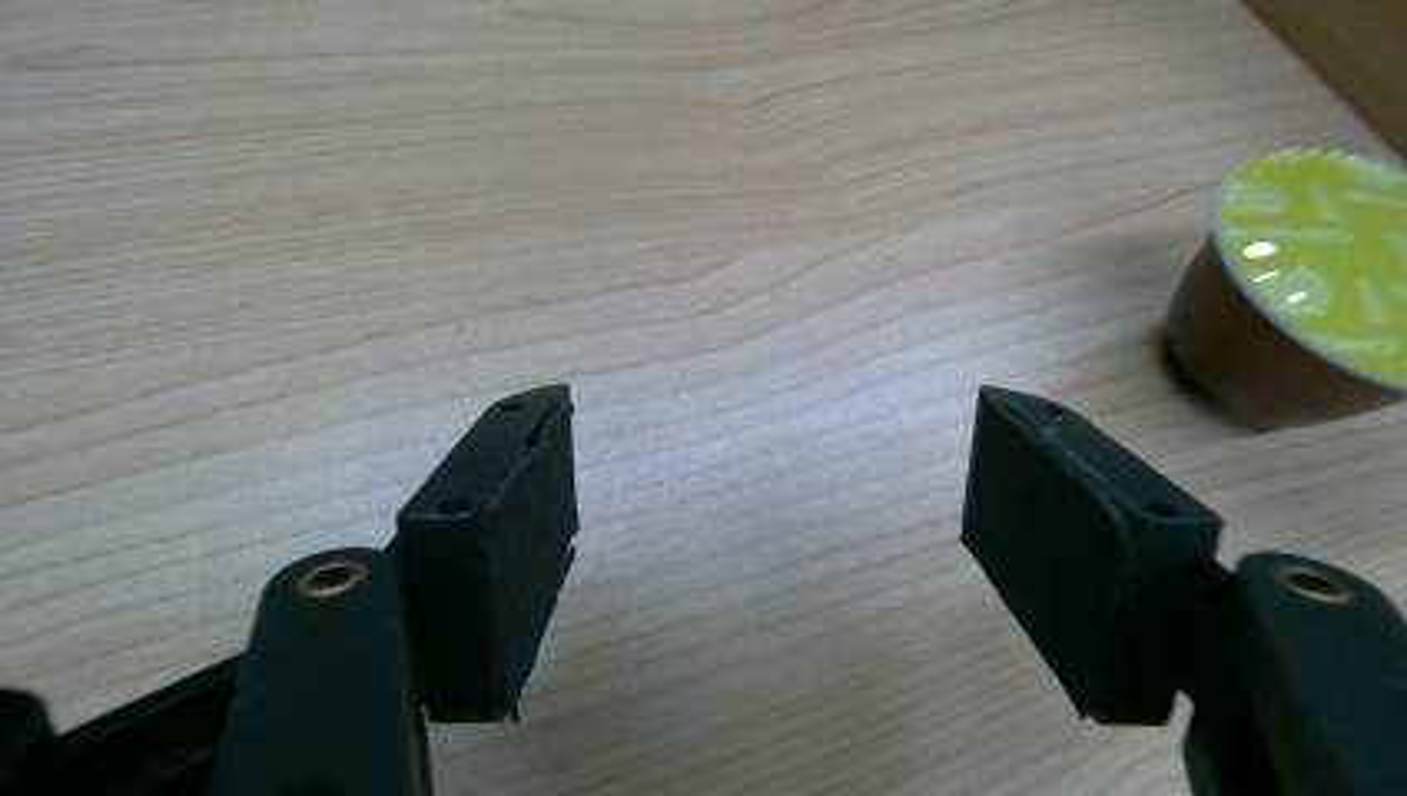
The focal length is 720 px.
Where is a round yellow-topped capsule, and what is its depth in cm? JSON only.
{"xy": [1285, 323], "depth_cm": 11.5}
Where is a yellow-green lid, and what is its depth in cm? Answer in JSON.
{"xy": [1312, 203], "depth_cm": 12.6}
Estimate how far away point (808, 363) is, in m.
0.147
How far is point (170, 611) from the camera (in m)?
0.114
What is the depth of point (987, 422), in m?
0.086
